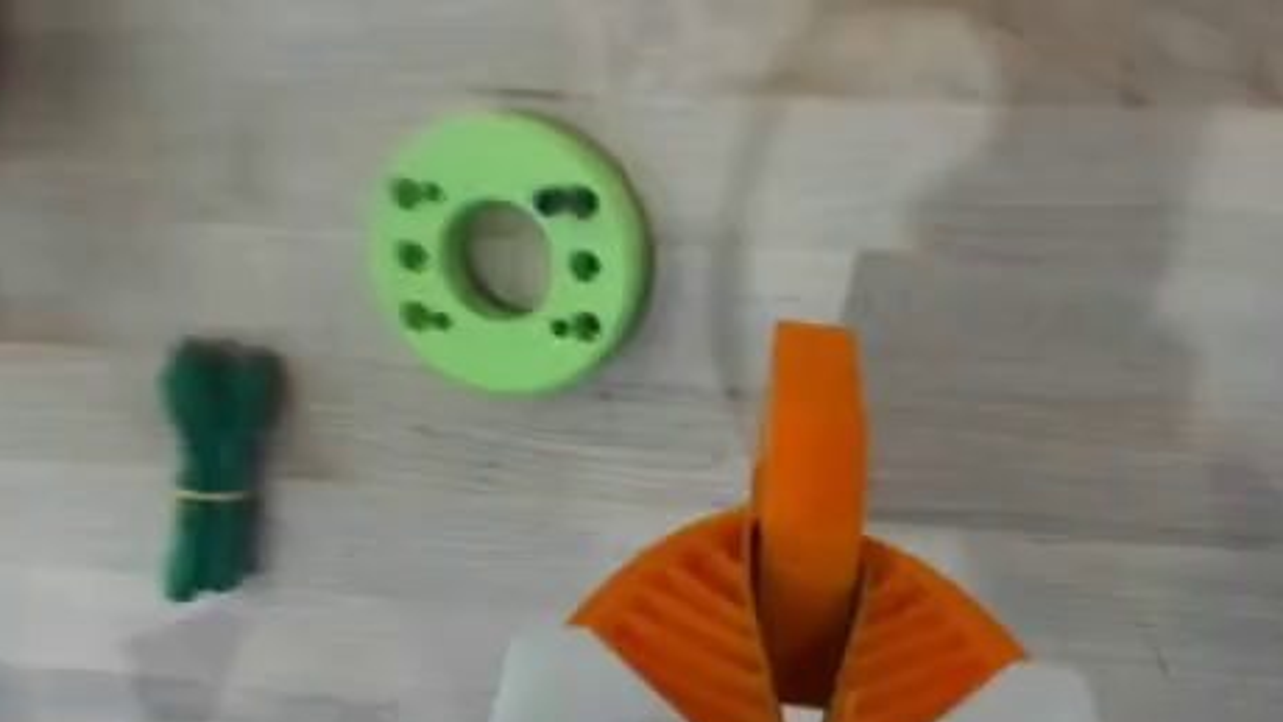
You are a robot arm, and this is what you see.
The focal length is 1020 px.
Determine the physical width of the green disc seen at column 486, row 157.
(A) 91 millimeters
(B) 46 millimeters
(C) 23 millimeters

(A) 91 millimeters

